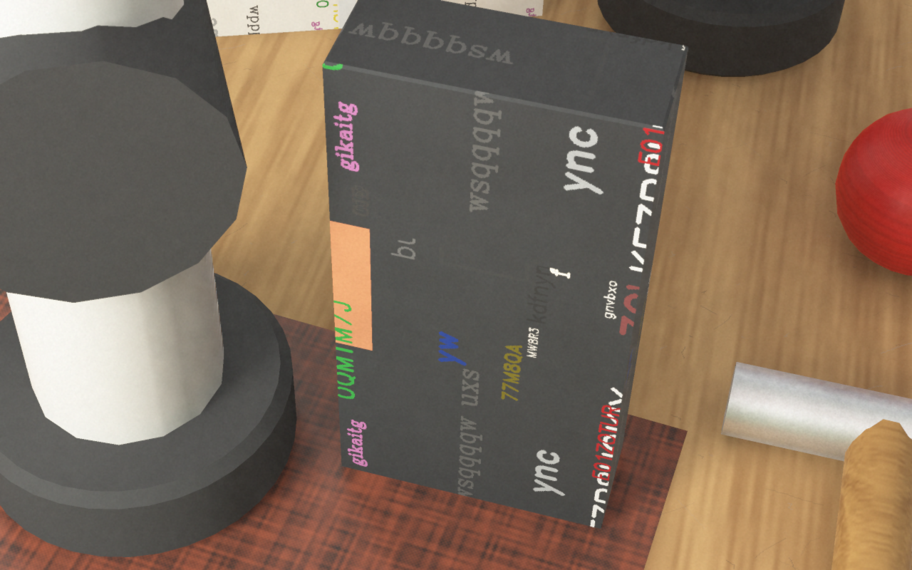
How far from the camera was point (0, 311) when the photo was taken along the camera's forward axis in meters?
0.59

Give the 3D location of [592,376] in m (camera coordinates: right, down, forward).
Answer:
(0.042, 0.028, 0.474)

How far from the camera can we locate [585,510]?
52.3cm

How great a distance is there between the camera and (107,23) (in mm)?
391

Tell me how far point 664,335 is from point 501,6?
0.21m

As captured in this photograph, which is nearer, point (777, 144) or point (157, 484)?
point (157, 484)

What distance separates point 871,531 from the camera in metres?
0.50

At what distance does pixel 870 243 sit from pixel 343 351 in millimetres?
220

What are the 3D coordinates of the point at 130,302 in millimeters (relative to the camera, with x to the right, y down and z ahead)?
(-97, 5, 460)

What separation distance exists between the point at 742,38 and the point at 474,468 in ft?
0.86

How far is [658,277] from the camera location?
613 mm

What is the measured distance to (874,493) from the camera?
511 millimetres

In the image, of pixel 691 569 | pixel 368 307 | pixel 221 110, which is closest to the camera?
pixel 221 110

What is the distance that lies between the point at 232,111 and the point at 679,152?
0.933 ft

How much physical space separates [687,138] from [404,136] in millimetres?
272

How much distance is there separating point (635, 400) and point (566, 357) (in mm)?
105

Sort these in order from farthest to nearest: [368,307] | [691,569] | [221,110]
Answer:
1. [691,569]
2. [368,307]
3. [221,110]

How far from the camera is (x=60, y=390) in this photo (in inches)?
19.33

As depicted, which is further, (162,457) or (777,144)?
(777,144)

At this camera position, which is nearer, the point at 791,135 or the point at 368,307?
the point at 368,307

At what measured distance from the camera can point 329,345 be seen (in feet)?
1.91

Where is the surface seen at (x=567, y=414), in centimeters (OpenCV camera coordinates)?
(3.5, 4.1, 49.0)

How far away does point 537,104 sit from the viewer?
1.329 ft
